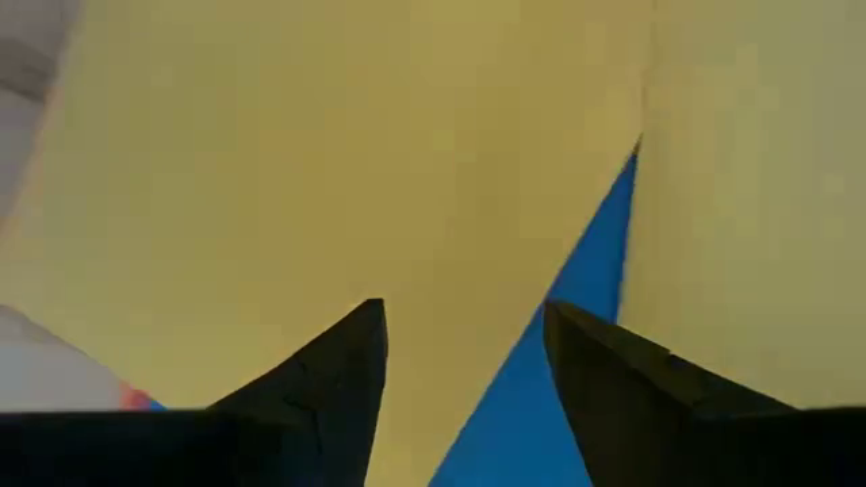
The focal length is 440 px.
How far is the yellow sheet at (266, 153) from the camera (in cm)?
20.1
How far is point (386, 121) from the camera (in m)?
0.180
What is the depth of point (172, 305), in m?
0.211
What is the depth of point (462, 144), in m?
0.176
